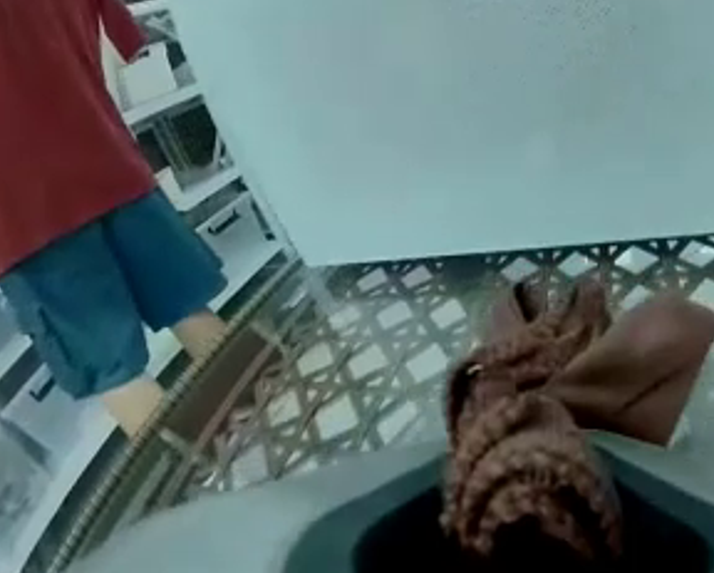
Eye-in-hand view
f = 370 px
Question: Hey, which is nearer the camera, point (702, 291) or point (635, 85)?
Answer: point (635, 85)

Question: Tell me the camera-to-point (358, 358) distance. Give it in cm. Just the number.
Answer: 24.9

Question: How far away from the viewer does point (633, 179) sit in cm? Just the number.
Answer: 14.3

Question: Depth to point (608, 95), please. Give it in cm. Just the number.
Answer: 12.7

